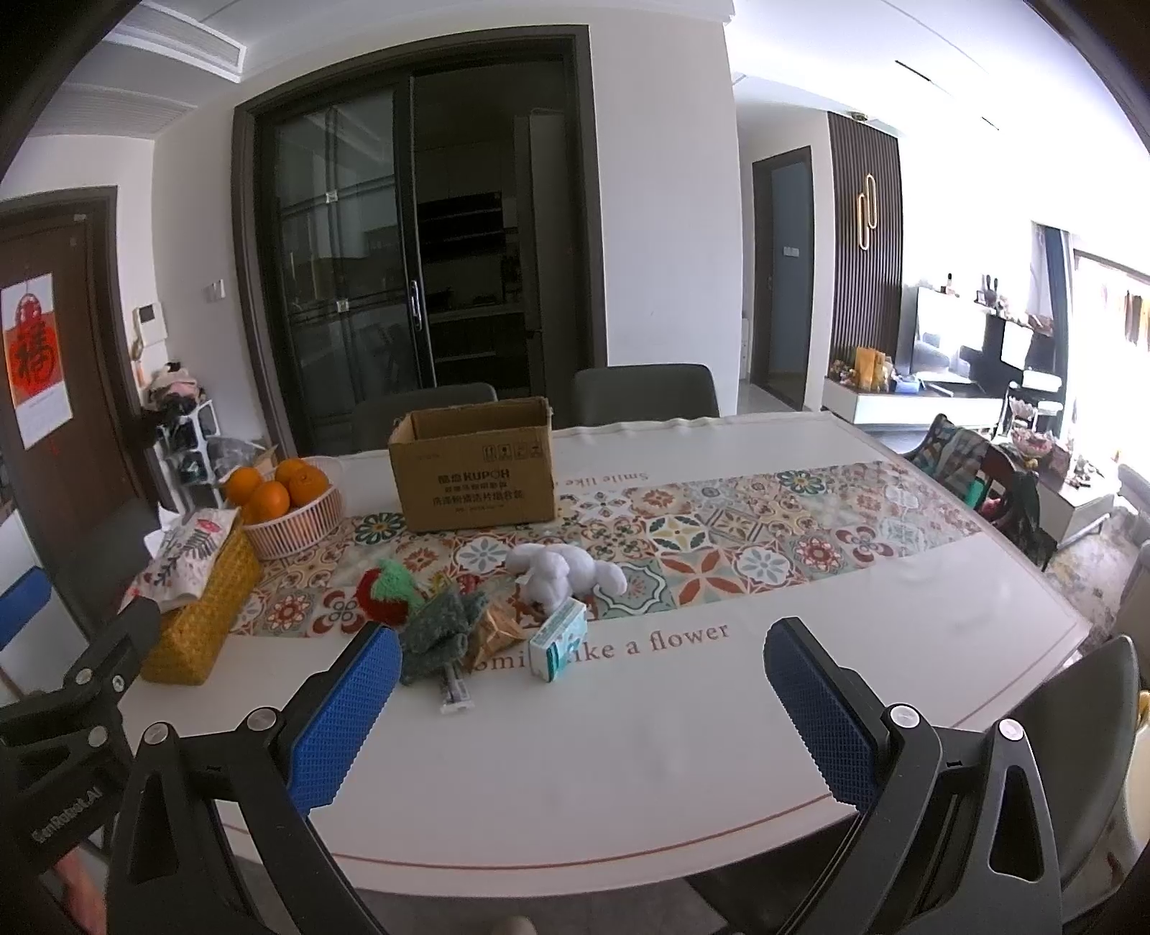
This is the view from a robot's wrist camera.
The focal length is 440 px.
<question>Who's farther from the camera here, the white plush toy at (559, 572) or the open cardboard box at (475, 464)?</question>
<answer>The open cardboard box</answer>
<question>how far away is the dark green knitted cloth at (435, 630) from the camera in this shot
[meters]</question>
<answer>0.400m</answer>
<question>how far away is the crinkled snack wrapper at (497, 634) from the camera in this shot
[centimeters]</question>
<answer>43.3cm</answer>
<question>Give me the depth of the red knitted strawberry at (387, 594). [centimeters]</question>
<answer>45.0cm</answer>
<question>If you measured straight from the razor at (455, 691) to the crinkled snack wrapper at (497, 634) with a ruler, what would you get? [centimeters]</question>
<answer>7.6cm</answer>
